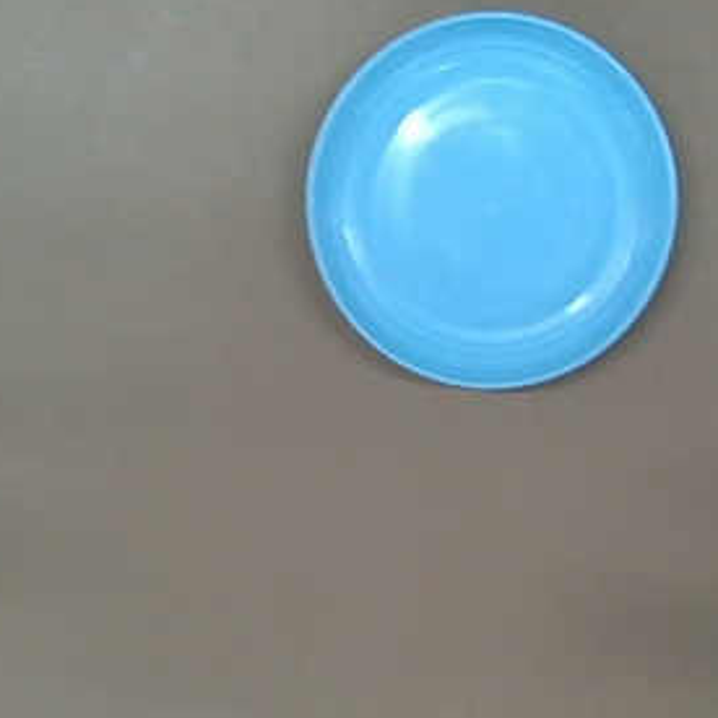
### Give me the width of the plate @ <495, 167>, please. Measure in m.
Roughly 0.202 m

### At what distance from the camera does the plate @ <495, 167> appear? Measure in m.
Roughly 0.560 m

